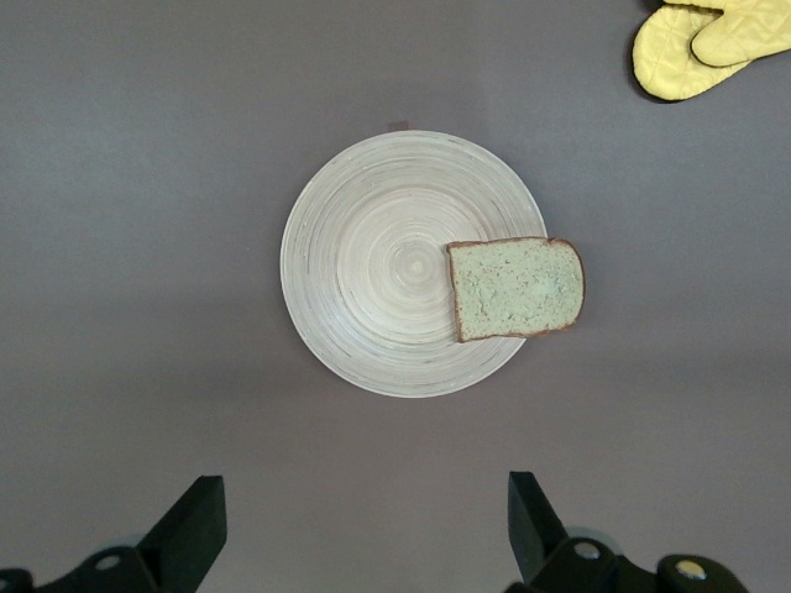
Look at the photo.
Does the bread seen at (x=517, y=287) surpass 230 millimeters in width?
no
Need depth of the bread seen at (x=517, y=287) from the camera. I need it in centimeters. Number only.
52.6
